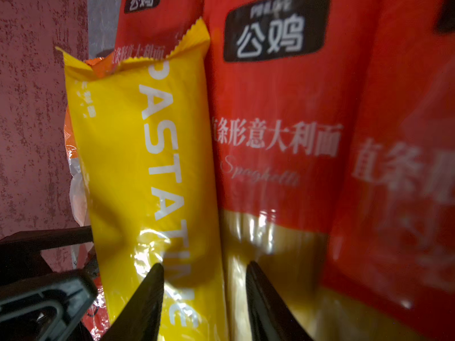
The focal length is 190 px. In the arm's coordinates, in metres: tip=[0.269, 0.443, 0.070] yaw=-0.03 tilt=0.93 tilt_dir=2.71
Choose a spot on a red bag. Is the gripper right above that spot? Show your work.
Red bag: pixel (403, 246)
Where the gripper would land: (199, 275)
Gap right in the picture: about 0.064 m
Gap up in the picture: about 0.036 m
Picture right, in the arm's axes = (cos(yaw), sin(yaw)) = (cos(-0.03), sin(-0.03)) = (1.000, -0.030)
Picture up, in the arm's axes = (-sin(yaw), cos(yaw)) = (0.030, 1.000)
Move = gap right * picture right + gap up * picture up = 0.064 * (1.000, -0.030) + 0.036 * (0.030, 1.000) = (0.065, 0.034) m
New position = tip + move = (0.269, 0.443) + (0.065, 0.034) = (0.334, 0.477) m
Distance to move = sqrt(0.065^2 + 0.034^2) = 0.073 m
Lined up (within 0.02 m)? 0.073 >= 0.02, so no
